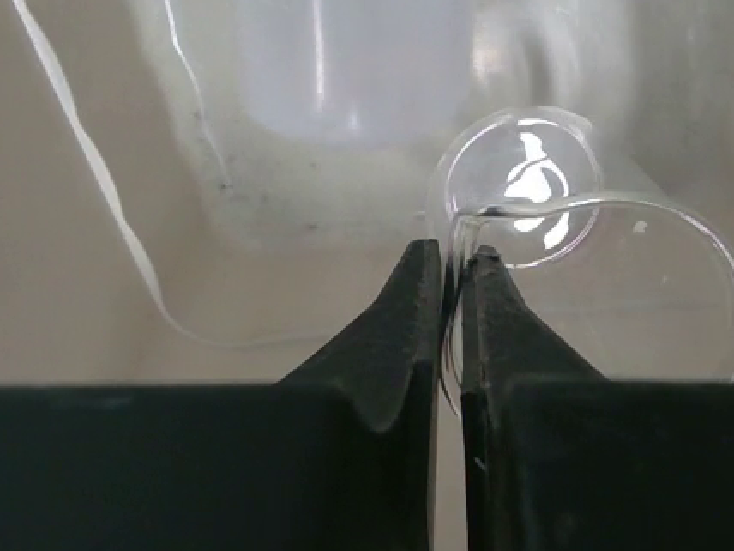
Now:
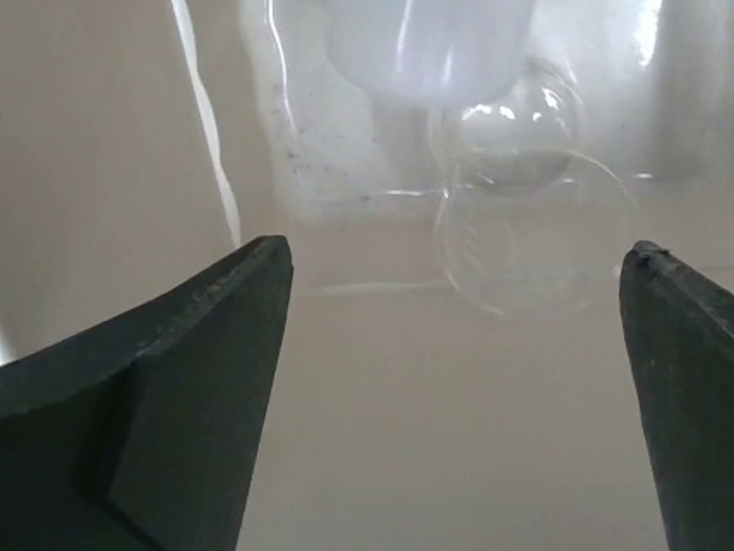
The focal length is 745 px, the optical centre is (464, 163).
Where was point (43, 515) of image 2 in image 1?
on the gripper
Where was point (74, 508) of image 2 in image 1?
on the gripper
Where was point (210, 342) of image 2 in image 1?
on the gripper
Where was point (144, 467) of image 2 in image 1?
on the gripper
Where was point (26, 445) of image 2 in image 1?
on the gripper
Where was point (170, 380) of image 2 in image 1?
on the gripper
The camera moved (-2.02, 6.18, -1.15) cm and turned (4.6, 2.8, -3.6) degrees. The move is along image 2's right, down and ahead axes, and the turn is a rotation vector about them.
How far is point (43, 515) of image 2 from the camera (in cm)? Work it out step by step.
In image 1: it moves with the camera, so can't triangulate
Depth ~ 6.3 cm
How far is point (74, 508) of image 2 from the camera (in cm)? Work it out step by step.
In image 1: it moves with the camera, so can't triangulate
Depth ~ 6.8 cm
